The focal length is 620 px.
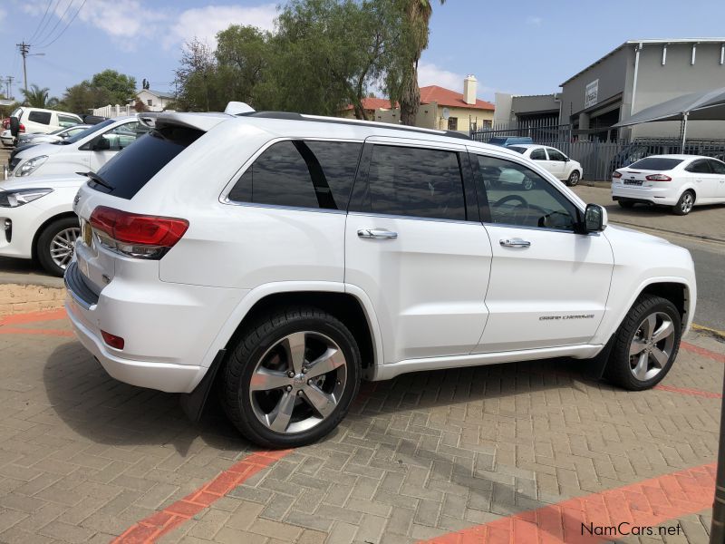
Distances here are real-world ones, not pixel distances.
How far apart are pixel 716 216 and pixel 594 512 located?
17358 mm

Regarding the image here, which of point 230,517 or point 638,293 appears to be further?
point 638,293

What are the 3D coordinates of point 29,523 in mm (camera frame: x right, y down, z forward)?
(-1485, 1122, 2758)

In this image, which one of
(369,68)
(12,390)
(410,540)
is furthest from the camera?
(369,68)

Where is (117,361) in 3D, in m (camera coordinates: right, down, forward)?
(-1.24, 0.45, 3.12)

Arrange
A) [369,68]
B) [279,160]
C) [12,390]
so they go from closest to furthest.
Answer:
[279,160]
[12,390]
[369,68]

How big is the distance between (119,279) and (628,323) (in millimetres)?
3598

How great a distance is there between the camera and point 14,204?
655 cm

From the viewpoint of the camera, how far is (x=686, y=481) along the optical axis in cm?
352

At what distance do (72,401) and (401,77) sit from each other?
954 inches

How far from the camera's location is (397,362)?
12.3 ft

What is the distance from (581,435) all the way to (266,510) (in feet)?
7.15

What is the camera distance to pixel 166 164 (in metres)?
3.29

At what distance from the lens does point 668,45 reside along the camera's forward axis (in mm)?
29156

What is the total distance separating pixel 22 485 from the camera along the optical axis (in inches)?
120

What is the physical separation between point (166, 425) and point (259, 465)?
76cm

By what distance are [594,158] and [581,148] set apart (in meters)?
0.74

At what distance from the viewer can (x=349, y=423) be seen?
3.98 metres

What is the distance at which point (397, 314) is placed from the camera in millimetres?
3631

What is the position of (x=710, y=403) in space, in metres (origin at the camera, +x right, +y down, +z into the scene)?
(2.69, 1.02, 4.77)

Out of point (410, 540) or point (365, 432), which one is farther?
point (365, 432)

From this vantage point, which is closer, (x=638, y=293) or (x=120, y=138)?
(x=638, y=293)

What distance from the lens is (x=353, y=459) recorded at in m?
3.53
